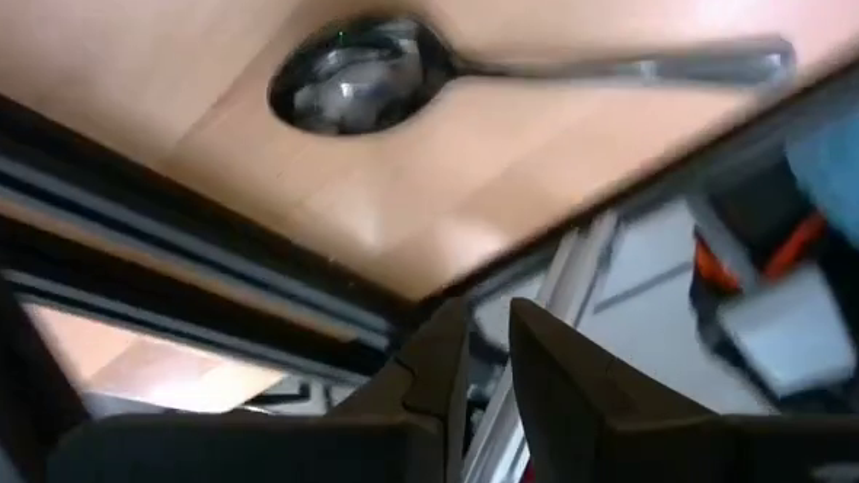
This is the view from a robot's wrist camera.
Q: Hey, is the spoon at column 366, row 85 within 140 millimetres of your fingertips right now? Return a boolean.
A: true
